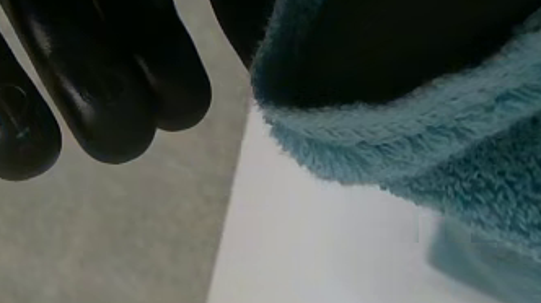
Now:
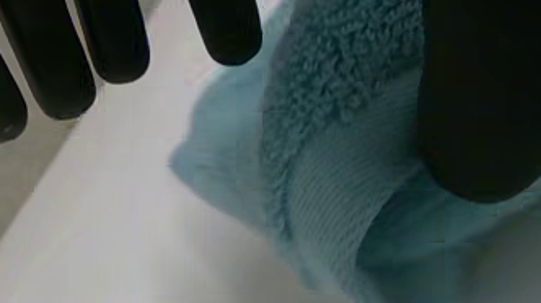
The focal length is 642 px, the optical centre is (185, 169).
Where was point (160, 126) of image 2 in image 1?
[360, 196]
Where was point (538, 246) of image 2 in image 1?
out of view
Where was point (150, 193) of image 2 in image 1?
[399, 288]
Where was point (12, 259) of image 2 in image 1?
out of view
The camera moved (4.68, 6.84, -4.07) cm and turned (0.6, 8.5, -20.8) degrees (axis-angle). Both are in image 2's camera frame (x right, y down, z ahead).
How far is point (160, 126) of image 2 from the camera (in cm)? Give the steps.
Match in image 1: (360, 196)
Lens distortion: small
Without the rotation = (360, 196) rotated by (-0.6, -8.5, 20.8) degrees = (242, 244)
Shift in y = 244 − 126 = 118 px
Pixels from centre = 244 − 169 = 75 px
Depth = (focal length × move down − pixels from centre × move ahead) / shift = (642 × 6.84 − 75 × (-4.07)) / 118 = (4391.28 − (-305.25)) / 118 = 4696.53 / 118 = 39.8 cm
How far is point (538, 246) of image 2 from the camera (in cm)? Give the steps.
Match in image 1: out of view, so can't triangulate
Depth ≈ 14.2 cm
